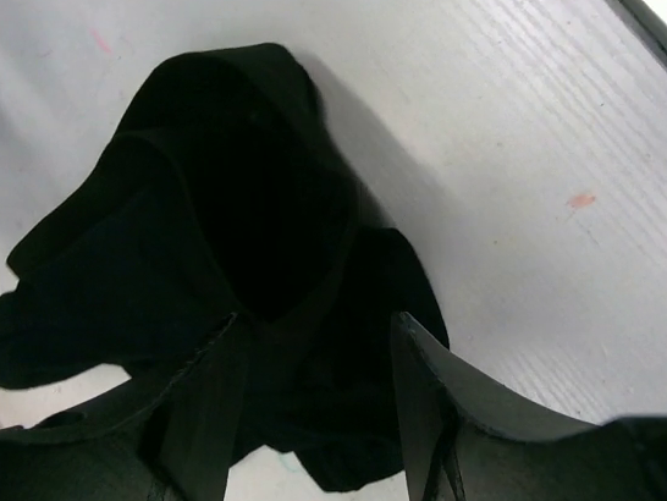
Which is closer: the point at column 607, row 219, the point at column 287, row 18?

the point at column 607, row 219

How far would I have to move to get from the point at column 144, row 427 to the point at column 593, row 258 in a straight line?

16.5 centimetres

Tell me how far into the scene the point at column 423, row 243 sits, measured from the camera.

19.6 centimetres

